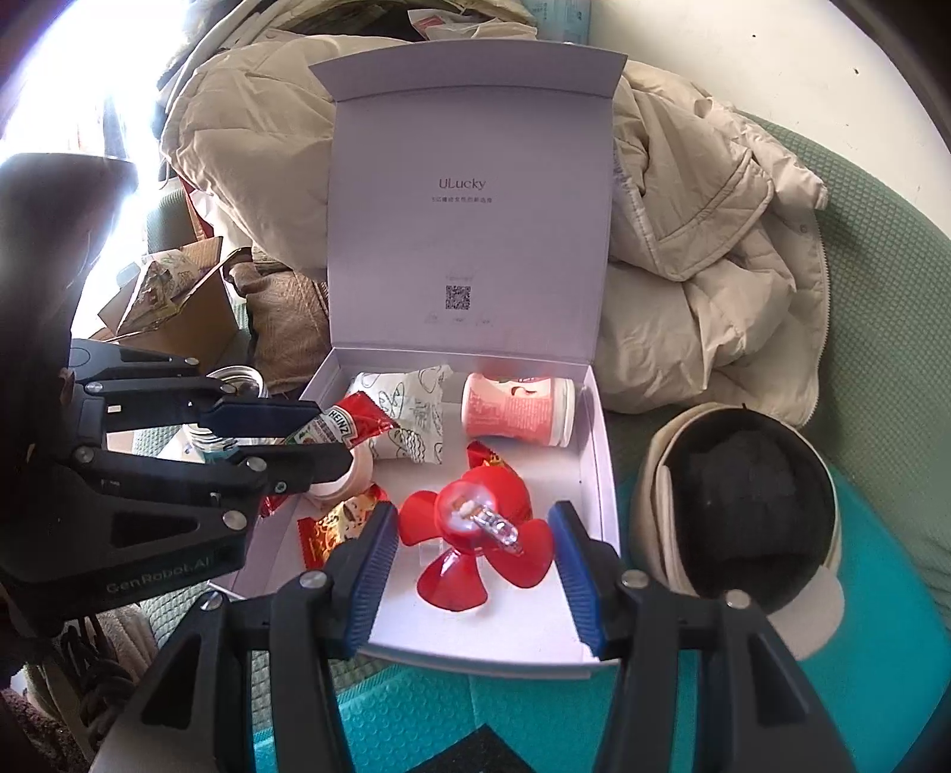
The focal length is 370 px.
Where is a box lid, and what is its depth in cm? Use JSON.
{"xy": [469, 207], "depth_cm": 24.1}
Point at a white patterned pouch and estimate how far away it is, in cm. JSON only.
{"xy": [410, 410], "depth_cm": 26.0}
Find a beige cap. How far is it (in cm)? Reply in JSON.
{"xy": [743, 505], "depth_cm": 17.5}
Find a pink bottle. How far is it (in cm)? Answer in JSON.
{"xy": [518, 407], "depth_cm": 26.3}
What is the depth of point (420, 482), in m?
0.27
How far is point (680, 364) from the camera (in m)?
0.27
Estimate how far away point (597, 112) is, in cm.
19.5
